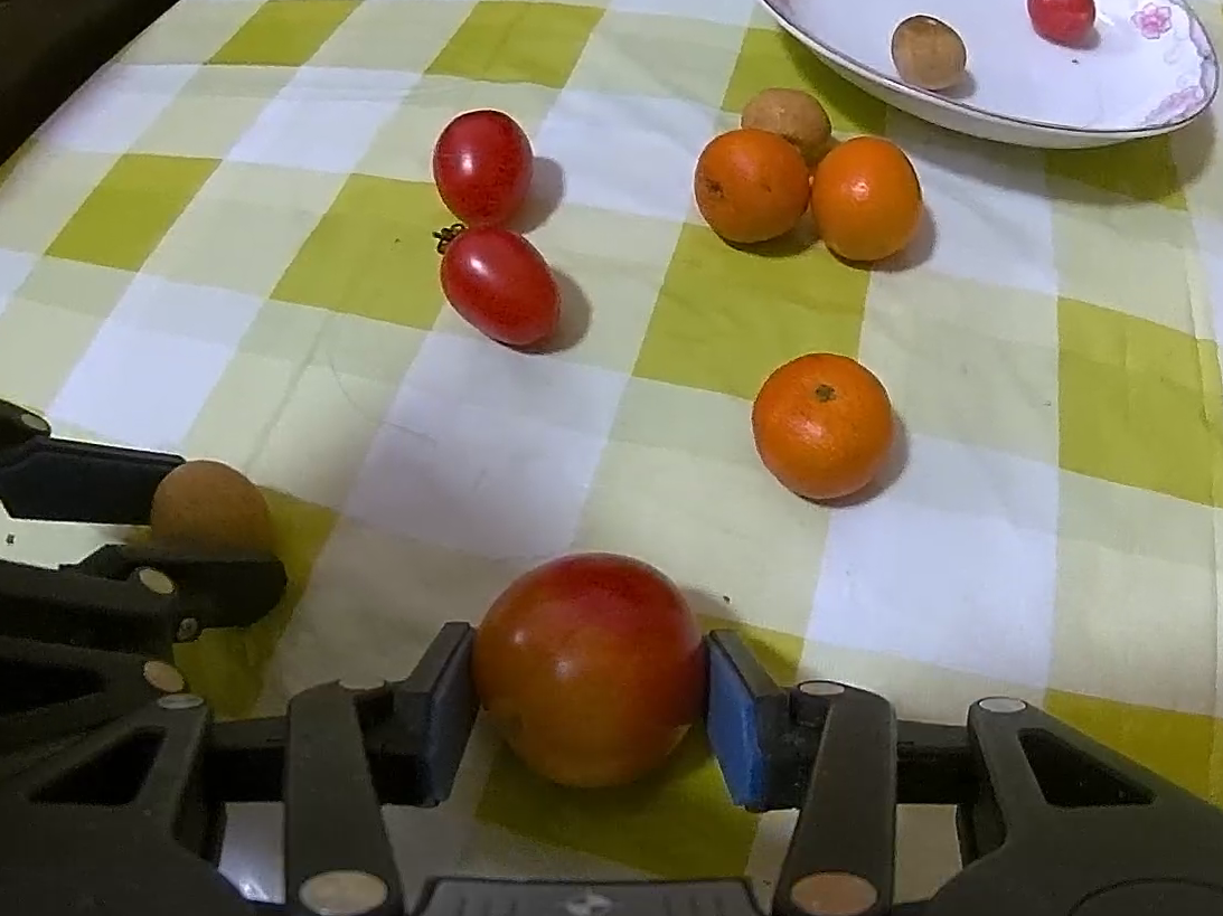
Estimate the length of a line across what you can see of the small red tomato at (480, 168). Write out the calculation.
Actual span ≈ 2.9 cm
Edges: (433, 168), (532, 168)
Span in the image = 532 - 433 = 99 px
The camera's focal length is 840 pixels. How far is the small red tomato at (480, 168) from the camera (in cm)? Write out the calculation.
Depth = focal length * actual span / span in the image = 840 * 2.9 / 99 = 24.6 cm
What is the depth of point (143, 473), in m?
0.176
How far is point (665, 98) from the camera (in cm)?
27.0
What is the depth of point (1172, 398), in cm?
19.2
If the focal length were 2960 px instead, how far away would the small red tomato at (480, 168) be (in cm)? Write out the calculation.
Depth = focal length * actual span / span in the image = 2960 * 2.9 / 99 = 86.7 cm
